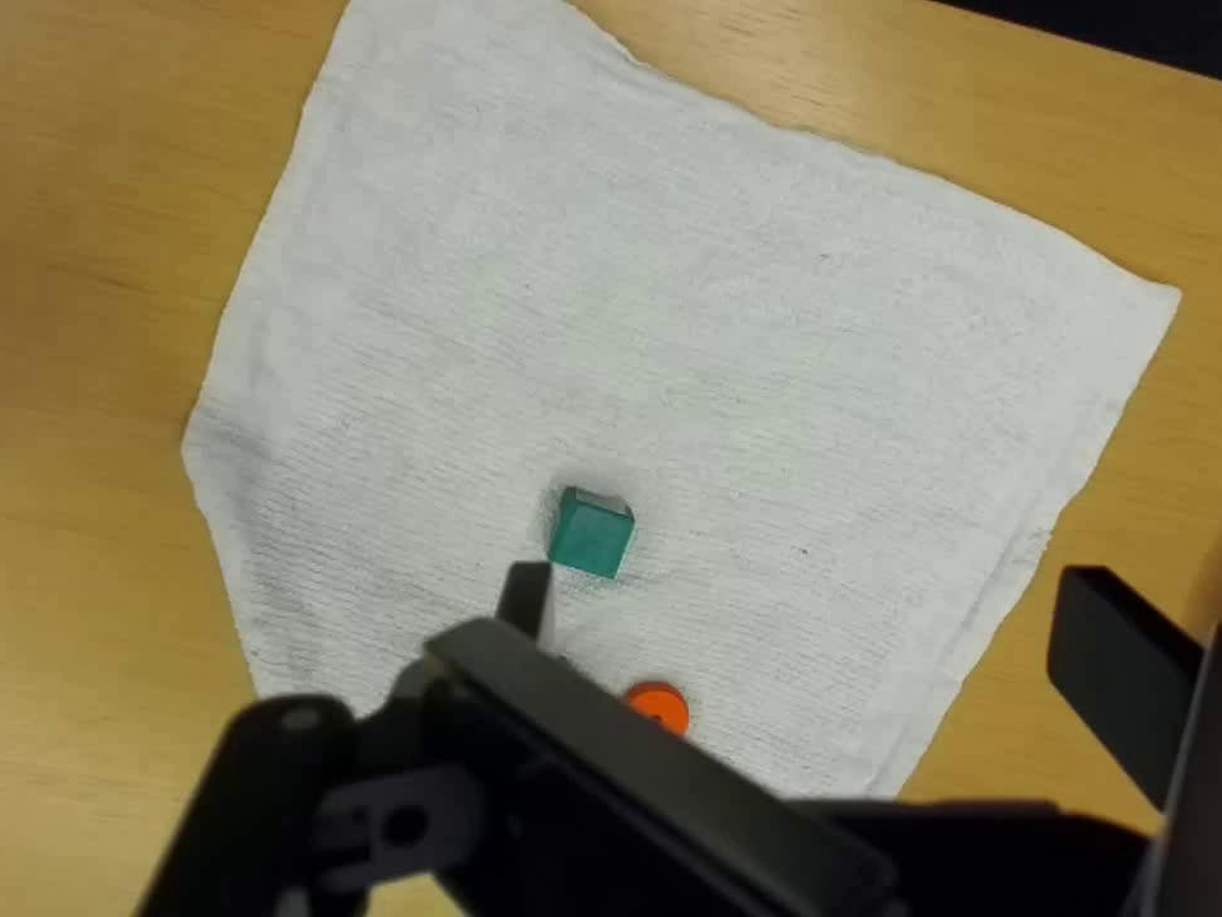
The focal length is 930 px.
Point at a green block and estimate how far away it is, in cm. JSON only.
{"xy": [596, 517], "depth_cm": 44.0}
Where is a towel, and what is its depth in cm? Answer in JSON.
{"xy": [596, 288], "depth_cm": 44.0}
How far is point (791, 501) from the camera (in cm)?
47.6
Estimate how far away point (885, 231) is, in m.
0.448
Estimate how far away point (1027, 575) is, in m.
0.503
